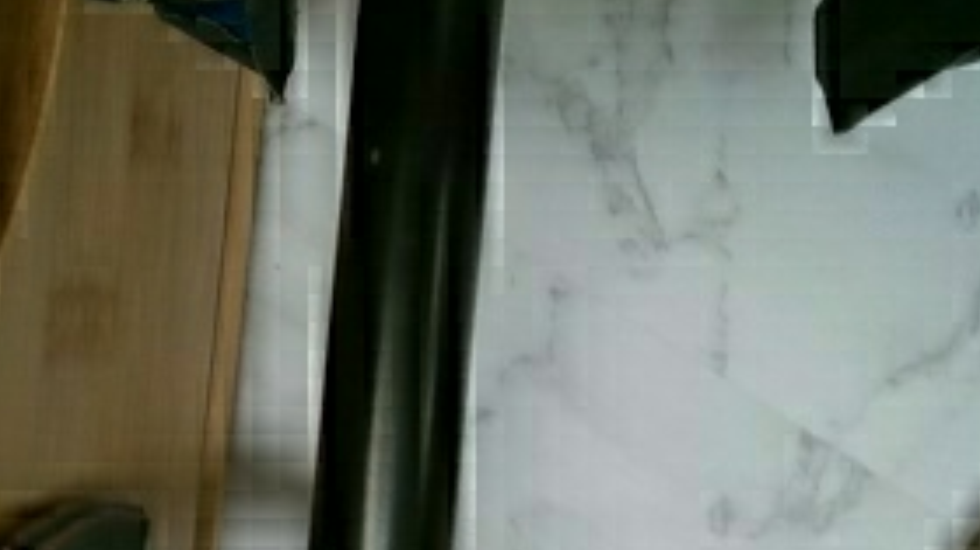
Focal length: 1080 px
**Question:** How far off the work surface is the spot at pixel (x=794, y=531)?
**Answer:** Its height is 0.0 cm.

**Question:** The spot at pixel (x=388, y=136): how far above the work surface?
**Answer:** Its height is 9.4 cm.

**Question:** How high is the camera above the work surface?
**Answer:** It's 24.3 cm up.

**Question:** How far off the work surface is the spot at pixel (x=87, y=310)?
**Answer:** It's 9.0 cm up.

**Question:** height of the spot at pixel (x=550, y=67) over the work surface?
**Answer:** Its height is 0.0 cm.

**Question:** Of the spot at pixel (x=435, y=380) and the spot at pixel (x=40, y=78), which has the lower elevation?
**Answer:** It's the spot at pixel (x=435, y=380).

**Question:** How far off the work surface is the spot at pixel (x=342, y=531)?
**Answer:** Its height is 9.2 cm.

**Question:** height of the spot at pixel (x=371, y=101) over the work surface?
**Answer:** It's 9.3 cm up.

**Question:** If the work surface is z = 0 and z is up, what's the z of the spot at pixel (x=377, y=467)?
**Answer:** Its height is 9.3 cm.

